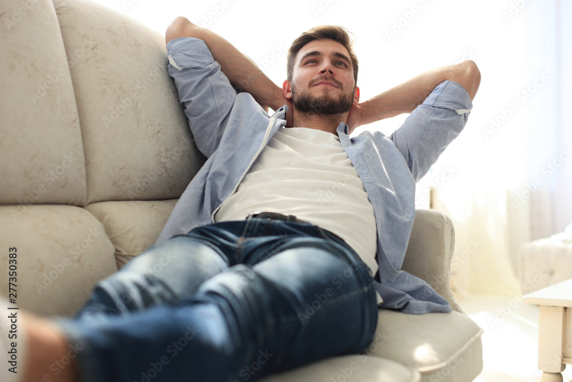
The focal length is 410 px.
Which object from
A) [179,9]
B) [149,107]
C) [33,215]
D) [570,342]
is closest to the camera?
[33,215]

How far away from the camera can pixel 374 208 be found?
102 cm

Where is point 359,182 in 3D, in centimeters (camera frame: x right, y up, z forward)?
(19, 2, 107)

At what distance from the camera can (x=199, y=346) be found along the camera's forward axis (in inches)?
17.5

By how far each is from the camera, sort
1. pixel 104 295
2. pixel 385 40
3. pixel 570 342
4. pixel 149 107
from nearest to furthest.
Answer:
pixel 104 295 → pixel 149 107 → pixel 570 342 → pixel 385 40

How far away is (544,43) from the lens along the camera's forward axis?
310 centimetres

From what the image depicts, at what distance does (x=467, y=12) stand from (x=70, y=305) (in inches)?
129

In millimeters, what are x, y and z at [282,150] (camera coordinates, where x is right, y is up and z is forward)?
(-10, 108, 1111)

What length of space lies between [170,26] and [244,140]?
421 millimetres

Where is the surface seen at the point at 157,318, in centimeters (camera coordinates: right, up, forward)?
(-14, -14, 45)

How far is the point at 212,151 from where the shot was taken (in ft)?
3.83

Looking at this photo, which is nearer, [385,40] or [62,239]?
[62,239]

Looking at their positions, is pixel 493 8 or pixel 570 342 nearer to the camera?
pixel 570 342

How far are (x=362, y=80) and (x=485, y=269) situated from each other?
166cm

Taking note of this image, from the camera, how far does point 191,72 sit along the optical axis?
1.11 metres

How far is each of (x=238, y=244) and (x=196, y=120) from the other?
19.7 inches

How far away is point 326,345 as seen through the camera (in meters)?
0.61

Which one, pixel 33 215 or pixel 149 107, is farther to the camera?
pixel 149 107

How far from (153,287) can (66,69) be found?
556mm

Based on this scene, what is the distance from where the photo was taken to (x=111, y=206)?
0.93m

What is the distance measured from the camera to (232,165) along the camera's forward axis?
43.9 inches

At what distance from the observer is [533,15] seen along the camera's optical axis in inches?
122

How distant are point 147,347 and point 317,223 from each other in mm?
513
